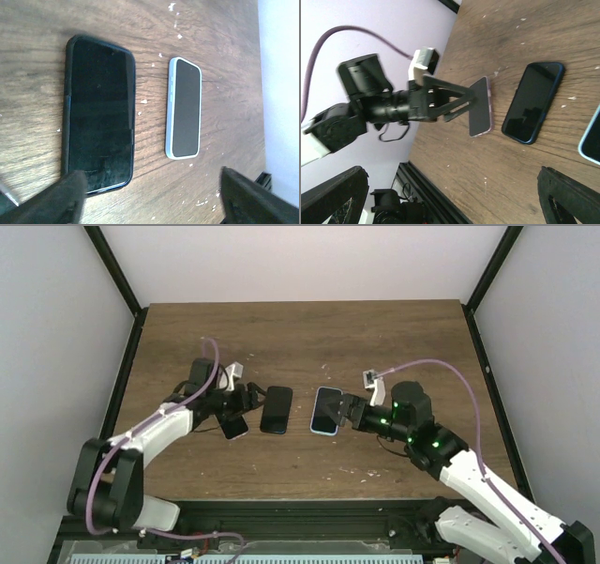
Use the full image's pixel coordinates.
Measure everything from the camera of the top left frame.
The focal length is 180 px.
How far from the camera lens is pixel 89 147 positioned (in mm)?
171

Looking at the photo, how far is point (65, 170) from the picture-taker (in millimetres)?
158

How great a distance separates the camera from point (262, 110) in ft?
2.08

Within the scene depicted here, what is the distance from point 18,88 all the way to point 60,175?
0.08 m

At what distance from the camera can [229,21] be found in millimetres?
445

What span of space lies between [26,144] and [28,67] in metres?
0.06

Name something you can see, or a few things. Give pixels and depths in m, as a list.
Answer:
- light blue phone [184, 108]: 0.278 m
- dark phone case [98, 114]: 0.178 m

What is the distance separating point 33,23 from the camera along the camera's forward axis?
150 millimetres

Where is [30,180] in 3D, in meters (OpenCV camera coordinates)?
(-0.097, 0.054, 0.146)

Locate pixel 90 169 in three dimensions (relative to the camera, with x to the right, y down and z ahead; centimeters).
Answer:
(-5.7, 5.2, 17.2)

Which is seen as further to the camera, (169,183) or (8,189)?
(169,183)

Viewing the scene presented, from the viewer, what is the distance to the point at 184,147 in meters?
0.28

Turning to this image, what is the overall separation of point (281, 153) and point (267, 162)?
0.07 meters

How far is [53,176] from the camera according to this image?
0.16 meters

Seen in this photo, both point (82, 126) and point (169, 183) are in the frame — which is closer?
point (82, 126)

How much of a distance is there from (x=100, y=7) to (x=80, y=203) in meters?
0.19

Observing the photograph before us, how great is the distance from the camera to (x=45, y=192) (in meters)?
0.07

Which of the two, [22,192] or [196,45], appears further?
[196,45]
